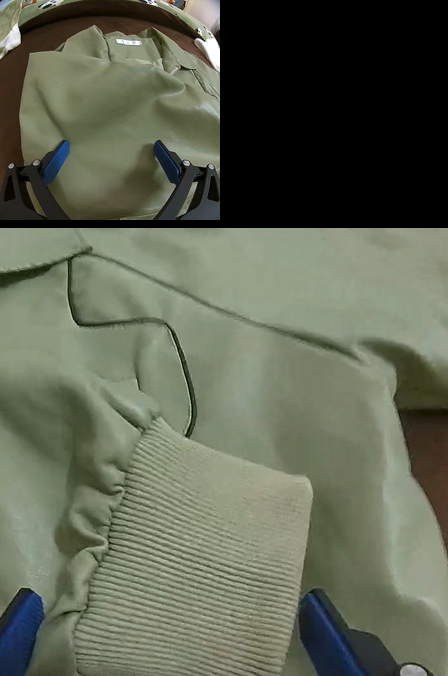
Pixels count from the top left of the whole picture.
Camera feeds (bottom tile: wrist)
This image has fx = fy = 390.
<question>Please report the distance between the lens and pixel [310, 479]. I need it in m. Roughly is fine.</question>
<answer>0.16 m</answer>
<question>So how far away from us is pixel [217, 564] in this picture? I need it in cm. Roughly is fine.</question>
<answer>12 cm</answer>
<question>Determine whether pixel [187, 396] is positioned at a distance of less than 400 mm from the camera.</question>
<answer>yes</answer>
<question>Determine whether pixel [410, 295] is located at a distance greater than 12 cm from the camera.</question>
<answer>yes</answer>
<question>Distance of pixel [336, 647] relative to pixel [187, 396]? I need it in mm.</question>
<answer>128 mm</answer>
